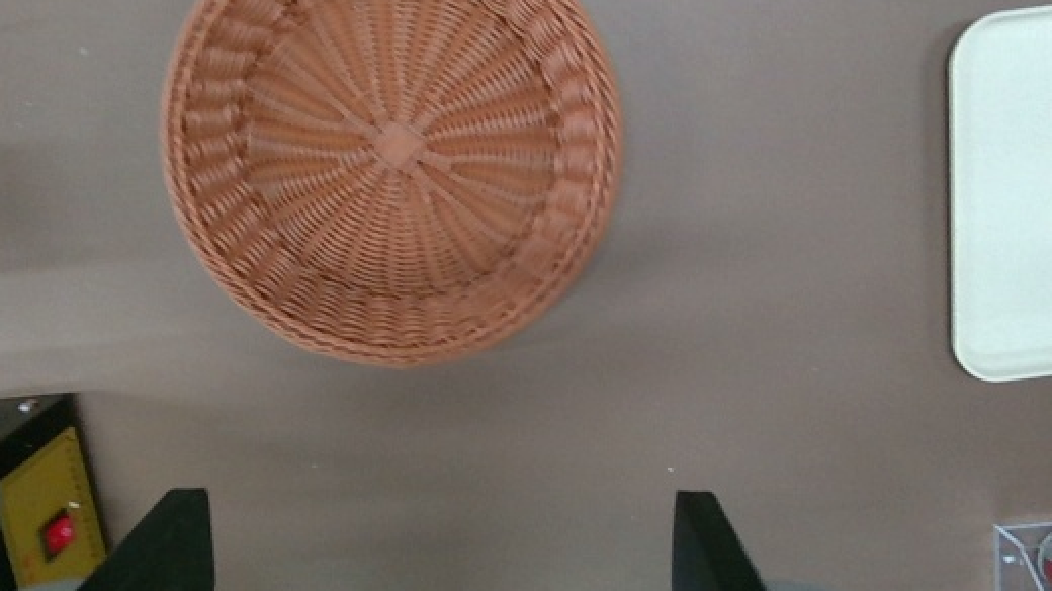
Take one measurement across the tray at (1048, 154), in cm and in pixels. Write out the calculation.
Actual size ≈ 26.5 cm
Opposite edges: (1048, 7), (1048, 375)
Apparent size = 375 − 7 = 368 px
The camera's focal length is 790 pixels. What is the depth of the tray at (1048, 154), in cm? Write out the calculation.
Depth = focal length × actual size ÷ apparent size = 790 × 26.5 ÷ 368 = 56.9 cm
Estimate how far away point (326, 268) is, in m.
0.556
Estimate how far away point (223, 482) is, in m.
0.612
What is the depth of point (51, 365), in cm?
59.2
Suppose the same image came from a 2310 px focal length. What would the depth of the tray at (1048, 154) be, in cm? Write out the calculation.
Depth = focal length × actual size ÷ apparent size = 2310 × 26.5 ÷ 368 = 166.3 cm
